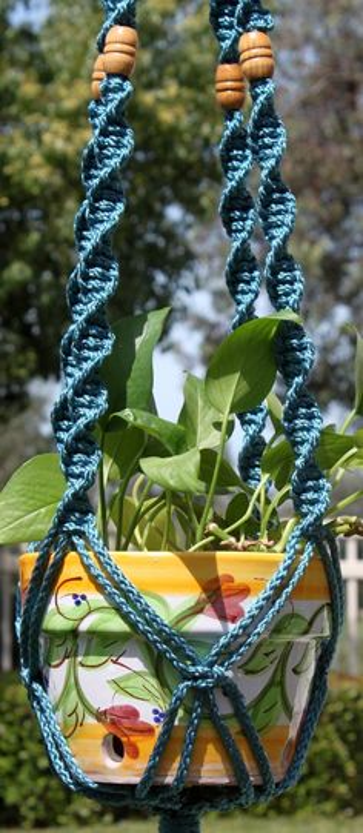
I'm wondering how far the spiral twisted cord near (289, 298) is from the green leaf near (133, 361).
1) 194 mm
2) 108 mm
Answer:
2
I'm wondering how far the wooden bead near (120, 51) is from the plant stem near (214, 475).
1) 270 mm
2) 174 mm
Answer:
1
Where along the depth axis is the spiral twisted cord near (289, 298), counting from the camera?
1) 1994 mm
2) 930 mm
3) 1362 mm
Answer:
3
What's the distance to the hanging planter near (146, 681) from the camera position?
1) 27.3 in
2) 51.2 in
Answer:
2
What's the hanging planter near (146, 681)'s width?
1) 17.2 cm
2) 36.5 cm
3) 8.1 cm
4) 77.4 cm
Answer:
1
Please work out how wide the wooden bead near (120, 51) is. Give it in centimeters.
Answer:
1.9 cm.
